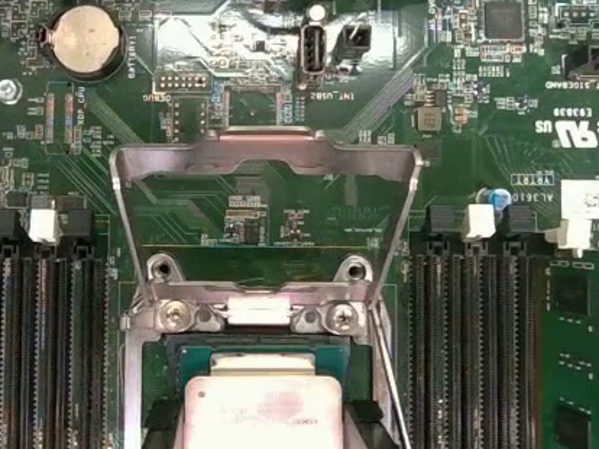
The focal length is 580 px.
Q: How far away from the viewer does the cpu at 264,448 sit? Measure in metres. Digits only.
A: 0.156
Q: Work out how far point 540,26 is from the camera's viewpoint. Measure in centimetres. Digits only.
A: 17.6
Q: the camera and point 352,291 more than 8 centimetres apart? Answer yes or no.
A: Yes.
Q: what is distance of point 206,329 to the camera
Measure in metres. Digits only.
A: 0.160
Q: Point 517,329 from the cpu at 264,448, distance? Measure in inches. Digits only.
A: 3.1
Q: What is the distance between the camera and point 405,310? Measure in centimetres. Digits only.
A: 16.9
